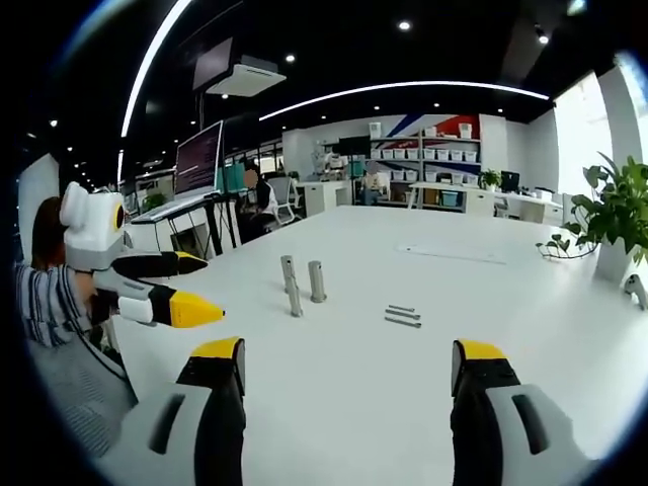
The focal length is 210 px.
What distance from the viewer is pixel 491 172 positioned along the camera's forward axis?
2.435m

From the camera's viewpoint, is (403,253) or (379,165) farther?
(379,165)

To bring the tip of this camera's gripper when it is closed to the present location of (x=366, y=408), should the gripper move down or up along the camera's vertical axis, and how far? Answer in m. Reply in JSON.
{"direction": "down", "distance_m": 0.087}

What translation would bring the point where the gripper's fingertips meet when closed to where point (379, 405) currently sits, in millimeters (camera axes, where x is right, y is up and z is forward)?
(35, -85, 32)

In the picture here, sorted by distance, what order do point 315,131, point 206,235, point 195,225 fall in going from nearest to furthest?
point 195,225, point 206,235, point 315,131

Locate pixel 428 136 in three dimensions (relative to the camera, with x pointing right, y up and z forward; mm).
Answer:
(2184, 2671, 4302)

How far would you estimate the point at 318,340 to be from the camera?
25.1 centimetres

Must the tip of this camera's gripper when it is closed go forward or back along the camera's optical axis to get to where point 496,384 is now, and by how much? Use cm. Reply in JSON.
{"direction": "back", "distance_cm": 5.3}

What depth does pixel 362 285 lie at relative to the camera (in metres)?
0.376

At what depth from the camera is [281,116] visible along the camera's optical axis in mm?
5235

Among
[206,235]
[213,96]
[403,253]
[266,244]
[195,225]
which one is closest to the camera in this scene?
[403,253]

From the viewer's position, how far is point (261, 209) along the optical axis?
2395 millimetres

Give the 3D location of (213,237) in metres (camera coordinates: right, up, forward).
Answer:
(-0.519, 0.044, 0.790)

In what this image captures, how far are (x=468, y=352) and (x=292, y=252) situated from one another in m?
0.485

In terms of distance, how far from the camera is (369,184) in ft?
13.748

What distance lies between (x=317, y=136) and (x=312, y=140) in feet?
0.656

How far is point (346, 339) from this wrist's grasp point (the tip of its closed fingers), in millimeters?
135

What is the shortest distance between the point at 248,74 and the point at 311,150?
378.6 cm

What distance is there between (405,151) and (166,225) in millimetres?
5077

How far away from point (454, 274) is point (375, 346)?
0.246m

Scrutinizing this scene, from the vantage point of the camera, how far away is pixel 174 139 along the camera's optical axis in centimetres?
365.1

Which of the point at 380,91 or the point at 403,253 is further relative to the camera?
the point at 380,91

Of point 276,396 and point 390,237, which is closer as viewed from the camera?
point 276,396

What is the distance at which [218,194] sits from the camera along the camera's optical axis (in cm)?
56.4

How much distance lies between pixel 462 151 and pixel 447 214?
4376 mm

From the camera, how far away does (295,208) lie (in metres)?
3.791

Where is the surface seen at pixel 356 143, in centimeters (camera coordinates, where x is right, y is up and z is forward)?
(37.1, 198.8, 373.2)
